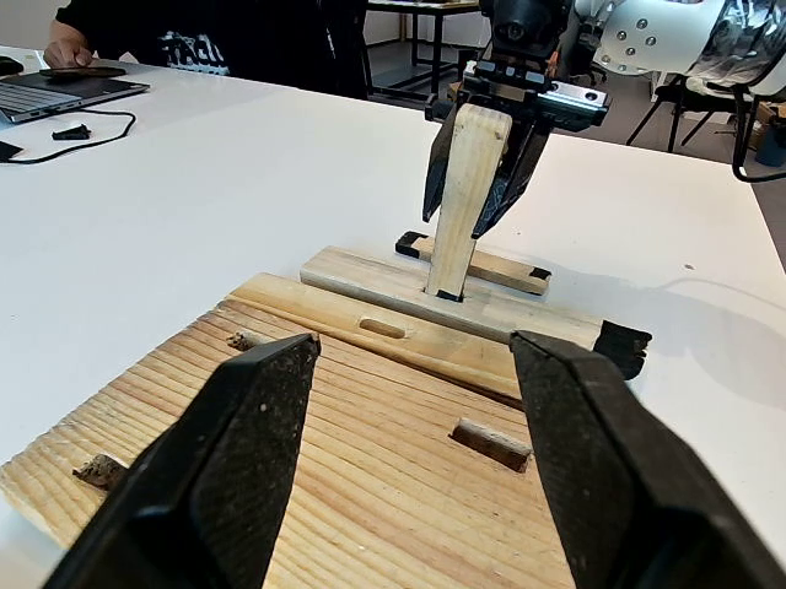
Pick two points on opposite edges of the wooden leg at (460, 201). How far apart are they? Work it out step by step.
Real size ≈ 11.5 cm
Edge pixels: (433, 295), (487, 109)
Size in pixels = sqrt((487 - 433)^2 + (295 - 109)^2) = 194 px
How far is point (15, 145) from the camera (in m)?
0.481
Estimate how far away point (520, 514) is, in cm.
15.0
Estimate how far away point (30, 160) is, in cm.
44.5
